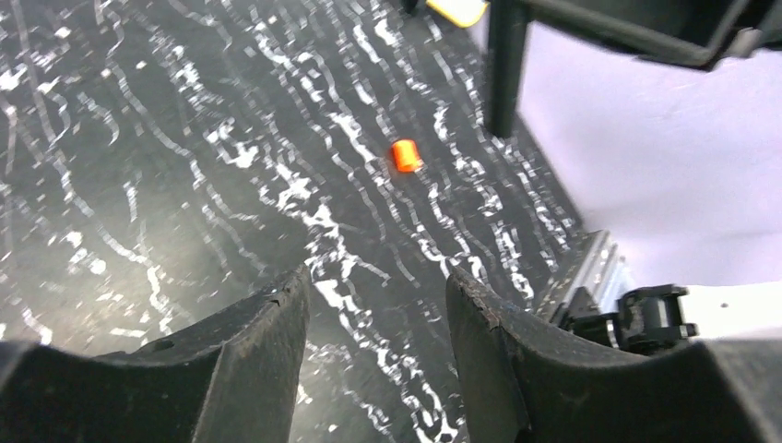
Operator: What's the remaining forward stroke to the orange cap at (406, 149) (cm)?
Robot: 27.3 cm more.
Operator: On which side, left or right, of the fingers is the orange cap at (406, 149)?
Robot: Easy: right.
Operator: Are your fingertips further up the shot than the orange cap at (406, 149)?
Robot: No.
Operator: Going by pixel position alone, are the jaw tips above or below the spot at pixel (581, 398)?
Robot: The jaw tips appear above the spot at pixel (581, 398) in the image.
